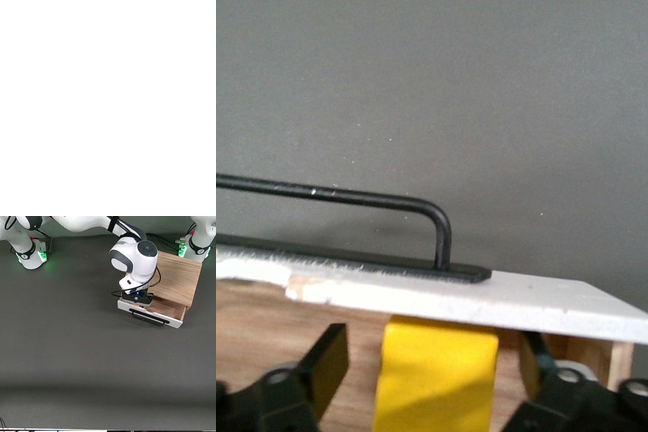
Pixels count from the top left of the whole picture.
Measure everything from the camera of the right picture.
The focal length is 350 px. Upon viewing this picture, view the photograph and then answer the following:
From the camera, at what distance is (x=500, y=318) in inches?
5.00

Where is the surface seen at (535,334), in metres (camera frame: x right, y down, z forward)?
(0.042, 0.048, 0.137)

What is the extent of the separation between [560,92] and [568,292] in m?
0.215

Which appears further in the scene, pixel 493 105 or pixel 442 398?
pixel 493 105

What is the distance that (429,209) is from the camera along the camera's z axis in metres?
0.160

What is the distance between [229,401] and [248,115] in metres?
0.277

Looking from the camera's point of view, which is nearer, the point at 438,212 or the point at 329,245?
the point at 438,212

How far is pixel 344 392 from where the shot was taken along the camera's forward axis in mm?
195

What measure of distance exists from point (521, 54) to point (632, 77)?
0.103 meters

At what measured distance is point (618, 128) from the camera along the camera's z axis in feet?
1.009

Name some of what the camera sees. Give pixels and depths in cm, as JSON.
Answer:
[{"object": "yellow block", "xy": [439, 369], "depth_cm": 14.5}]

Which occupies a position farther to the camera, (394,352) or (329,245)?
(329,245)

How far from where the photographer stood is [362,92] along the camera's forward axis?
31.5cm

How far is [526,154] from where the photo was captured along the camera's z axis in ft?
1.019

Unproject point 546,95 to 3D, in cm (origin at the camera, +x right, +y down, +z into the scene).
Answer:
(10.4, -10.9, 30.9)

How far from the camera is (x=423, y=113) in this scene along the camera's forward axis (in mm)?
313

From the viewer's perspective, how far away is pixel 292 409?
0.092 m

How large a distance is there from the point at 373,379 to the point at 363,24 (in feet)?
0.953
